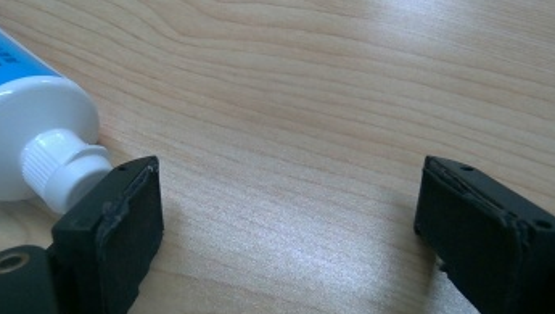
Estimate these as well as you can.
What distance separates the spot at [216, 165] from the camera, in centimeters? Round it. 11 cm.
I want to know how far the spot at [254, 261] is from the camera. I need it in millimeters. 100 mm.
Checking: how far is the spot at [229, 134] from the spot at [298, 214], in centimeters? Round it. 4 cm.
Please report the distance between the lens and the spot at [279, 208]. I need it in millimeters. 108 mm.
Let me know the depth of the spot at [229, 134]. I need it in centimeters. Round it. 12 cm.
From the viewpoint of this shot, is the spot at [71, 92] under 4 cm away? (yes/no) No.
